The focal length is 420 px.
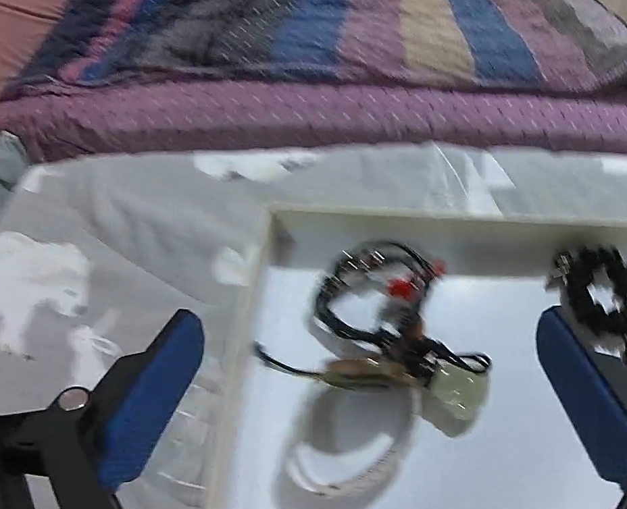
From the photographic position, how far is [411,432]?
20.4 centimetres

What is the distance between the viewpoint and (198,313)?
10.26 inches

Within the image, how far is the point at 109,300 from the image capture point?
27.1 centimetres

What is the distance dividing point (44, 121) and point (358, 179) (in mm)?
1048

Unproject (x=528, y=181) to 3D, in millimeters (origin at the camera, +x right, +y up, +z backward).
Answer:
(175, 57, -306)

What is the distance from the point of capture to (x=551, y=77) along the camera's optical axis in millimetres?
804

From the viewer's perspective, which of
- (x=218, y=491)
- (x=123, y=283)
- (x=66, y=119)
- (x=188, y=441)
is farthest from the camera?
(x=66, y=119)

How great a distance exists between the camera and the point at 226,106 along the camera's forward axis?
2.963ft

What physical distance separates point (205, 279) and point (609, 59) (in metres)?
1.091

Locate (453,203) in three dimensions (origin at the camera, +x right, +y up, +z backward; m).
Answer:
(0.105, 0.037, -0.300)

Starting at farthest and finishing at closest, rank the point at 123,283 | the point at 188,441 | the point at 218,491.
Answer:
1. the point at 123,283
2. the point at 188,441
3. the point at 218,491

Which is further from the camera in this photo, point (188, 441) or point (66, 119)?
point (66, 119)

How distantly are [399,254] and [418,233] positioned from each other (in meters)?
0.020

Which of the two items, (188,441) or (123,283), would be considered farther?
(123,283)

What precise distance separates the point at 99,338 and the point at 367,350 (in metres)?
0.175

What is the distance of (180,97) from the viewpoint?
0.929 metres

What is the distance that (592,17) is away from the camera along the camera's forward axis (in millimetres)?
1009

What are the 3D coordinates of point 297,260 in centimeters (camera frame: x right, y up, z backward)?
(-1.1, -0.4, -28.0)

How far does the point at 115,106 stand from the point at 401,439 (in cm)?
103.6

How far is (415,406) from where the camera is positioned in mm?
211

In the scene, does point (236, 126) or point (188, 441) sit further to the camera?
point (236, 126)

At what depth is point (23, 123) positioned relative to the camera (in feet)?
3.100

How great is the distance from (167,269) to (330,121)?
2.195 ft
